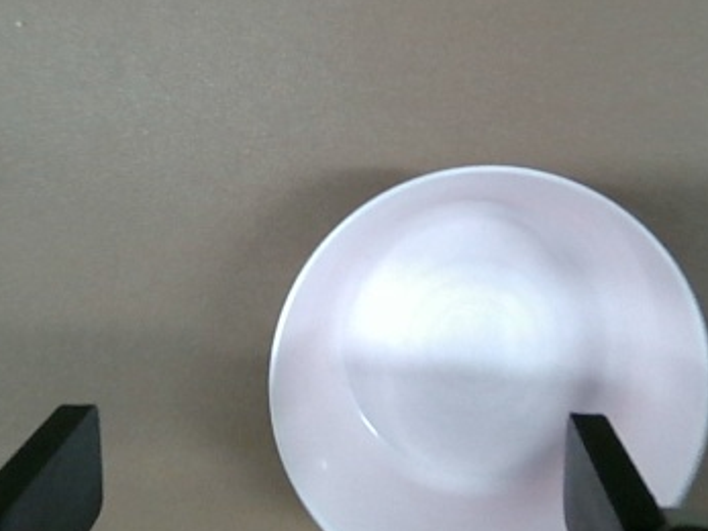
### how far ahead of the gripper tips is the white bowl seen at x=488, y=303 along its axis
A) 6 centimeters
B) 9 centimeters
B) 9 centimeters

### My fingers vs the white bowl: how far apart, left to right?
A) left 4 centimeters
B) right 4 centimeters
B) right 4 centimeters

### Find how much the white bowl is above or below the end effector axis, per the wrist camera. Measure in centimeters. A rough figure will do.
Up 1 centimeter

